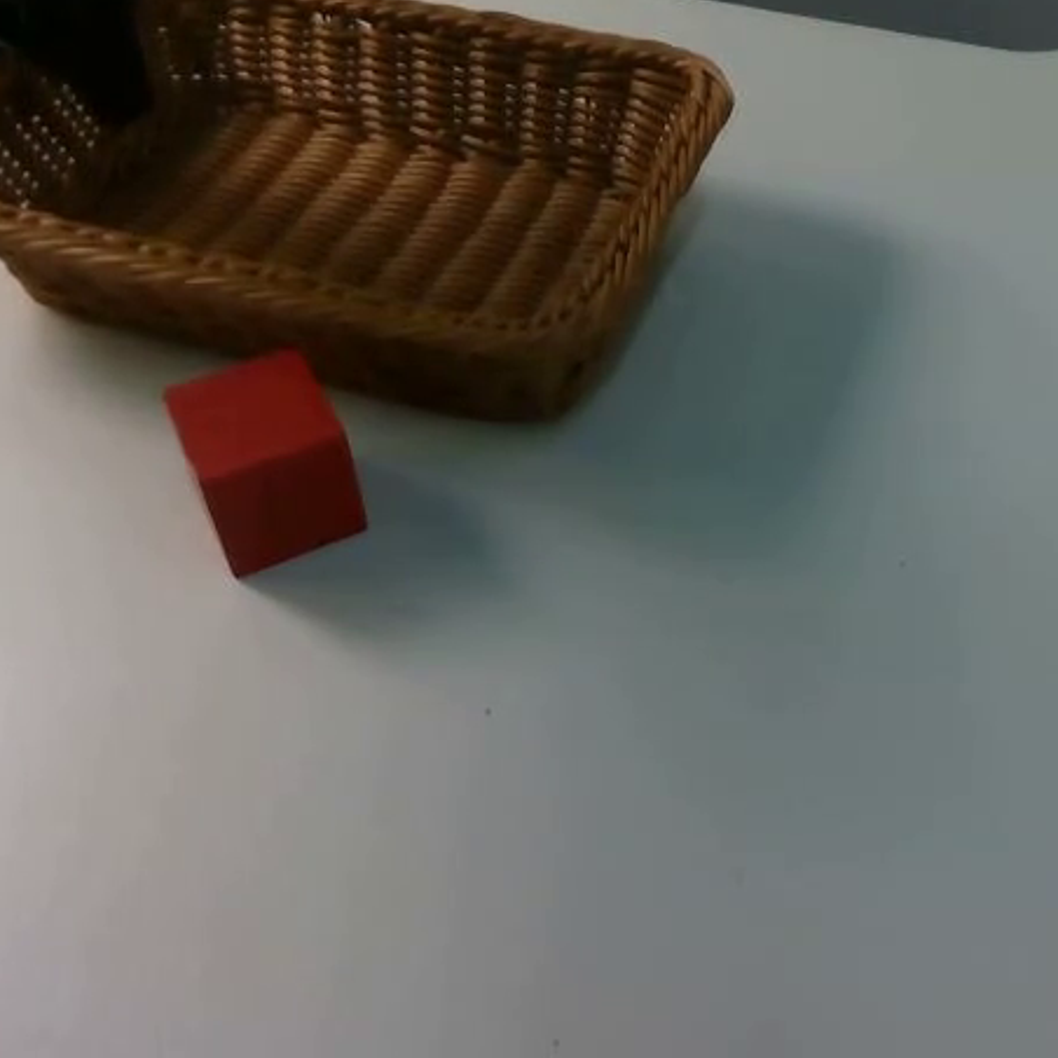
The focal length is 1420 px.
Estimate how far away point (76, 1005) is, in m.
0.396
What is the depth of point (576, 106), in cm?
62.5
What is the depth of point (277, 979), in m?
0.402
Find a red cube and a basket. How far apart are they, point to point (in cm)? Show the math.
Red cube: pixel (265, 443), depth ~ 46.6 cm
Basket: pixel (415, 193), depth ~ 64.0 cm
Offset in the image plane ~ 12.4 cm
Depth offset = 64.0 - 46.6 = 17.4 cm
Straight-line distance = sqrt(offset in the image plane**2 + depth offset**2) = sqrt(12.4**2 + 17.4**2) = 21.4 cm
